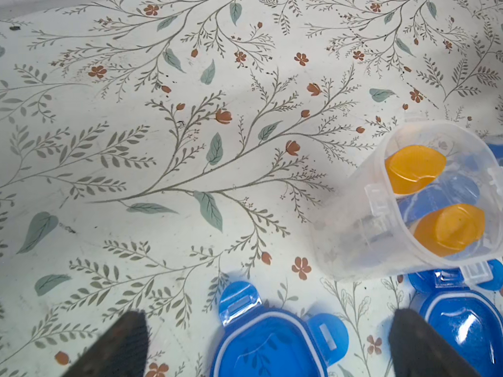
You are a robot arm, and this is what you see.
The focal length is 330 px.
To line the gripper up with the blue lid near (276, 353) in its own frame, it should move 0.1 cm left and 15.4 cm down.
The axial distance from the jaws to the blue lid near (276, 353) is 8.9 cm.
